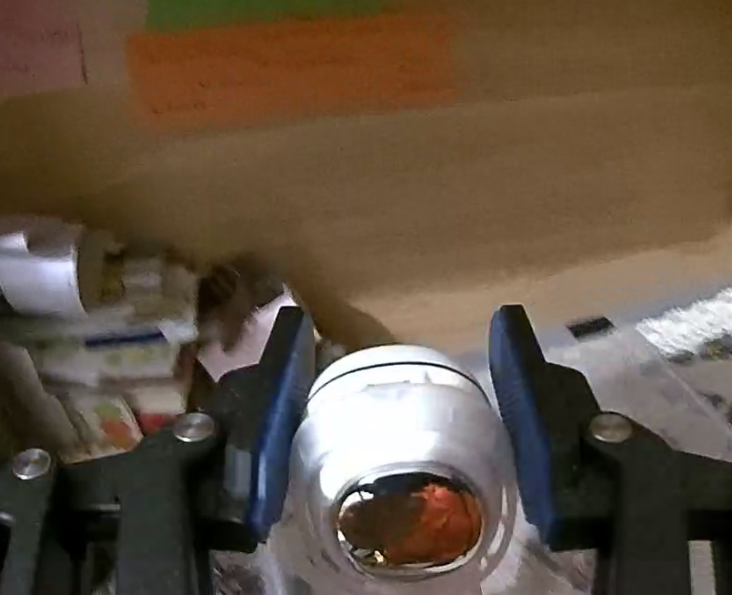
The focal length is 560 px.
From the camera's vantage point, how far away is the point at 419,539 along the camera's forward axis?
0.292 ft

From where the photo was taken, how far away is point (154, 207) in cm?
35.0

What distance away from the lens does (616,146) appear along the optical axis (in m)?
0.410

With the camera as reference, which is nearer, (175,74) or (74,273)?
(74,273)

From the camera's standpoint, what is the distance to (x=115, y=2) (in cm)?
26.9

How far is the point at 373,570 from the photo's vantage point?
0.092 m

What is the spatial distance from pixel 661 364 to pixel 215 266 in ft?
1.168

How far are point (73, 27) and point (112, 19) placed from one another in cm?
2.6

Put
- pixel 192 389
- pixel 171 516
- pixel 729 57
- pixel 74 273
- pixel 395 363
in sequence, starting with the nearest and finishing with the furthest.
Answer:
1. pixel 171 516
2. pixel 395 363
3. pixel 74 273
4. pixel 192 389
5. pixel 729 57

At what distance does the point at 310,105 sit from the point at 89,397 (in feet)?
0.726

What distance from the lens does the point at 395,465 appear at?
87 mm

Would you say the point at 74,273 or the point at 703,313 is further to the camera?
the point at 703,313

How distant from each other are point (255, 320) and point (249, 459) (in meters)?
0.257

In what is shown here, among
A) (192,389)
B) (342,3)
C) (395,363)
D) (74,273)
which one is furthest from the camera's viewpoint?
(192,389)

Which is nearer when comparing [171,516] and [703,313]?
[171,516]

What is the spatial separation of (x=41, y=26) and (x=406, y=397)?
0.314m

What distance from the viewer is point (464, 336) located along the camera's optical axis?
47.7cm

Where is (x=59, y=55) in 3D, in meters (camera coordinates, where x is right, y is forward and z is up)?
(-0.190, 0.278, 0.135)

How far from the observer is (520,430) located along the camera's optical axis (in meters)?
0.095

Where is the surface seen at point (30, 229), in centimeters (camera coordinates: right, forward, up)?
(-16.0, 23.1, 2.4)

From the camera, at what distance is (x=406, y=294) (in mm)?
438

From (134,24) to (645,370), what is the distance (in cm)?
44.5

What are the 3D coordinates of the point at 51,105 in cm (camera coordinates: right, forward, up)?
(-20.0, 29.4, 10.9)
